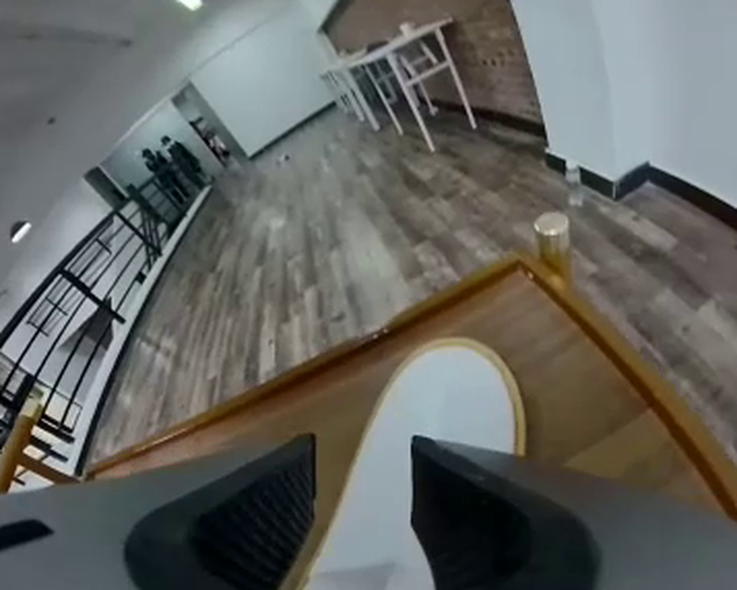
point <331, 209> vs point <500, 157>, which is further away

Point <331, 209>.

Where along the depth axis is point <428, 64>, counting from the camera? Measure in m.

About 1.89 m.

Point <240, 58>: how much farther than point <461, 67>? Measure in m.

About 2.53 m.

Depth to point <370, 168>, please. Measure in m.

About 2.42 m.

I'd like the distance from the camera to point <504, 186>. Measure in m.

About 1.43 m.

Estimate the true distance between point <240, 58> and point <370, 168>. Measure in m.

About 4.24 m.

